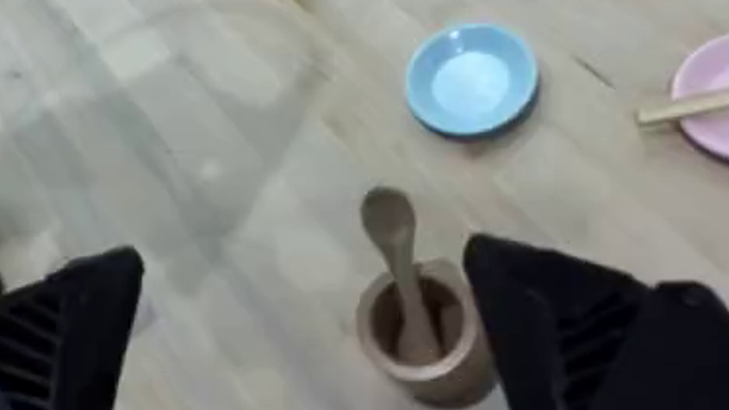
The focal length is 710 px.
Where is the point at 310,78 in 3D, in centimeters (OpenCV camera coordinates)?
(-3.7, -8.6, 47.9)

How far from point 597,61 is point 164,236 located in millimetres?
290

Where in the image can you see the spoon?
(399, 265)

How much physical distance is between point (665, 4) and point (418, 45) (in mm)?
146

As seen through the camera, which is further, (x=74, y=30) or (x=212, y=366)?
(x=74, y=30)

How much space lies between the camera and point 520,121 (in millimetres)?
429

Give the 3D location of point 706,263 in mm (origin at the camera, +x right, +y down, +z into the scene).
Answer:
(170, 29, 374)

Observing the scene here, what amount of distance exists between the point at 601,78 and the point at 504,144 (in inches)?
2.68

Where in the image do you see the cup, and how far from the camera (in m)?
(422, 344), 0.366 m

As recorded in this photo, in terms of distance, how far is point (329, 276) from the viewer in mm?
419

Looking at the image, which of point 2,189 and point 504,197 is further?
point 2,189

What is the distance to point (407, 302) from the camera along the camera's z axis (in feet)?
1.153

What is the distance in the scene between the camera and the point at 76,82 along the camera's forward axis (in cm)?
53.2

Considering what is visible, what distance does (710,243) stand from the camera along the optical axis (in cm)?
37.7

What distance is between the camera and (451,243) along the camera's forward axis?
1.340 ft

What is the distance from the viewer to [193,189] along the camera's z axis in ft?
1.532

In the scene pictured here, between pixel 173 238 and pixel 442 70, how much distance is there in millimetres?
202

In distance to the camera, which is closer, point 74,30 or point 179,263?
point 179,263

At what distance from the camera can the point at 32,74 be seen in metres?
0.548
